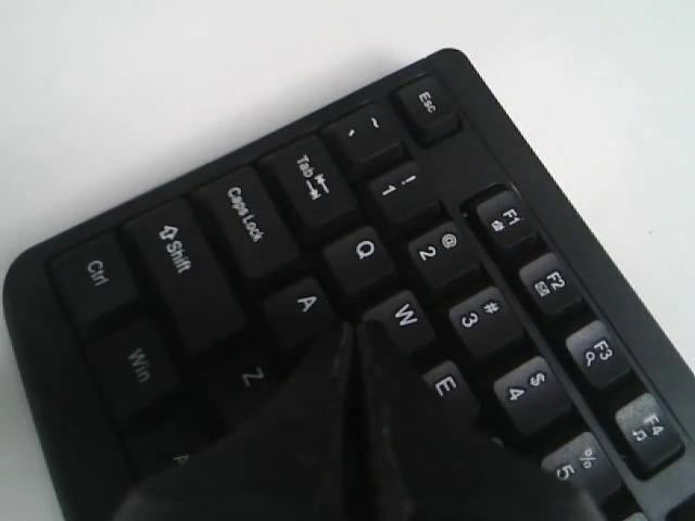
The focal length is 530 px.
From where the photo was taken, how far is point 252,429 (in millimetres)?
72

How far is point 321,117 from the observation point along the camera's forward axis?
0.147 m

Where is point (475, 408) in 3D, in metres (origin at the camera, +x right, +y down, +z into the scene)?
(0.029, 0.039, 0.123)

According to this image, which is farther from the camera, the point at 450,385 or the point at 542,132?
the point at 542,132

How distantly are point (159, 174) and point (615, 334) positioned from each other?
0.129 meters

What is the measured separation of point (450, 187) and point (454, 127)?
0.71 inches

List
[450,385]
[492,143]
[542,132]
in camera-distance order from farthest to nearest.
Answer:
[542,132], [492,143], [450,385]

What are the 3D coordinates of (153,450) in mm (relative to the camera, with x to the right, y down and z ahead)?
(-43, 47, 119)

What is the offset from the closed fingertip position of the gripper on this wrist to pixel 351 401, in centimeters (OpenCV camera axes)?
(-0.1, -0.4, -2.2)

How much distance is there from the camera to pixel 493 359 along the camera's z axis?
0.127 m

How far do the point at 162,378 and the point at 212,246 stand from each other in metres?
0.033

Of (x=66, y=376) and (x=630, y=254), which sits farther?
(x=630, y=254)

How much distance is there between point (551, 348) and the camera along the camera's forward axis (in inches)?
5.10

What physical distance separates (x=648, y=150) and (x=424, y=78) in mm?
80

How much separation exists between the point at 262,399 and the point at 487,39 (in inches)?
5.33

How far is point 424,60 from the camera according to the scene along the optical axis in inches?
6.11

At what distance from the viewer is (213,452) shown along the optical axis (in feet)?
0.213

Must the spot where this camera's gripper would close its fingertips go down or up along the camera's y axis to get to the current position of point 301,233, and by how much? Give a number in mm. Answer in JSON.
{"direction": "up", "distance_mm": 35}

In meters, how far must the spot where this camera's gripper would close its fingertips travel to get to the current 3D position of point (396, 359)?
0.028

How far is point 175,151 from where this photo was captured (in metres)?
0.158

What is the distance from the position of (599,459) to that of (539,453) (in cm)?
1.3

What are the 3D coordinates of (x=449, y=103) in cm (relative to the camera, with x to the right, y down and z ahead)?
(2.8, -3.7, 14.7)

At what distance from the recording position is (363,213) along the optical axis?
13.8cm

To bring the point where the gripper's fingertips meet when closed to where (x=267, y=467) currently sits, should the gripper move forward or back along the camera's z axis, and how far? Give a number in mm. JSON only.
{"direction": "back", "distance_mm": 60}

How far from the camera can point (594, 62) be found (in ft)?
0.593

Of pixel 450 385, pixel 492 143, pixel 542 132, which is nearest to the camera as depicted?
pixel 450 385

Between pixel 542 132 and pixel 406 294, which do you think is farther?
pixel 542 132
